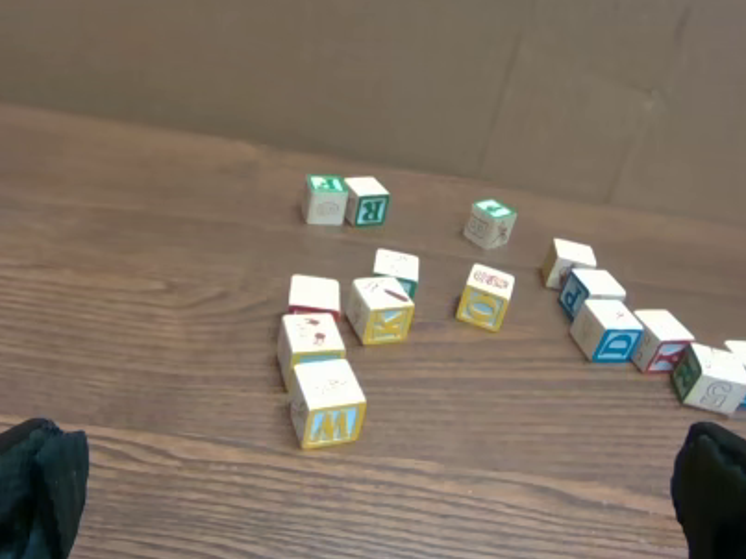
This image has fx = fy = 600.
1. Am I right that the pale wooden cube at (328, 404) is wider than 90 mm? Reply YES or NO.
NO
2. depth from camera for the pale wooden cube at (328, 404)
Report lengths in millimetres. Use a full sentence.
The distance between the lens and the pale wooden cube at (328, 404) is 289 mm.
